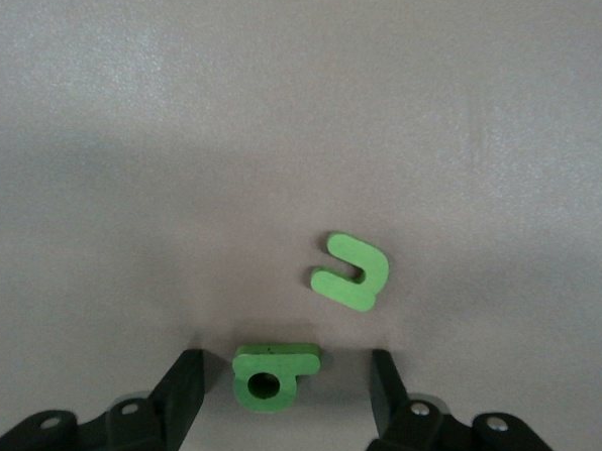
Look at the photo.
what is distance of point (68, 204) to the camera
A: 14.4 centimetres
B: 26.5 centimetres
C: 7.8 centimetres
A

In this picture, how far from the camera is the green letter at pixel (273, 372)?
A: 24.9 centimetres
B: 14.1 centimetres
B

Say how far the green letter at pixel (273, 372) is from point (68, 204).
A: 14.9 centimetres
B: 9.6 centimetres
B

